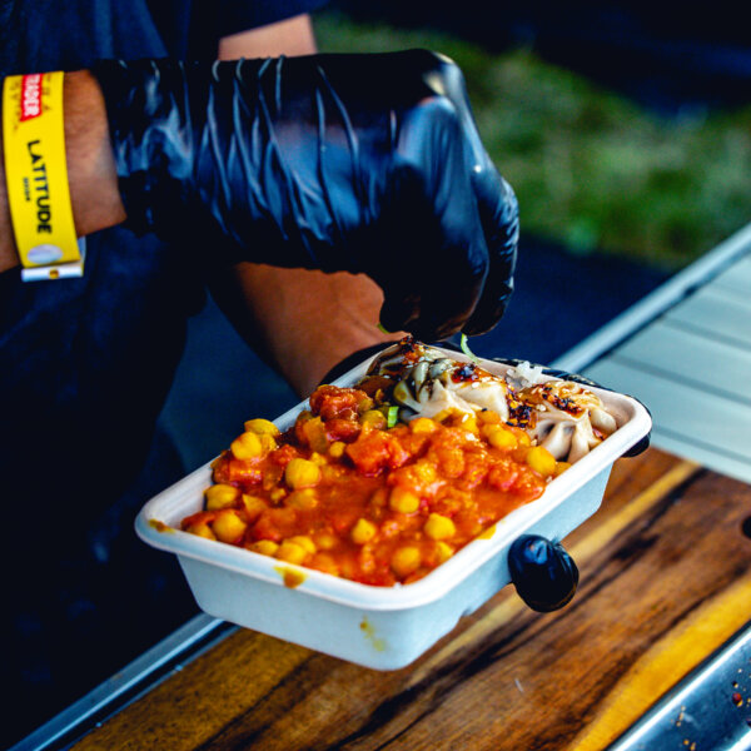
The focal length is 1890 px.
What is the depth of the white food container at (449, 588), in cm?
78.5
